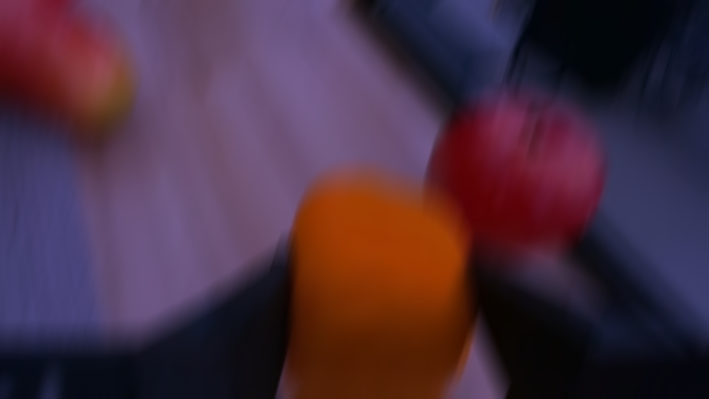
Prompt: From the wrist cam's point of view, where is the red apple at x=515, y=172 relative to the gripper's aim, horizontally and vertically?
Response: right: 6 centimeters / up: 1 centimeter

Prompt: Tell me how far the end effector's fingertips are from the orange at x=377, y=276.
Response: 2 centimeters

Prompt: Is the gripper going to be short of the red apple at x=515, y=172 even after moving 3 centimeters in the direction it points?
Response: yes

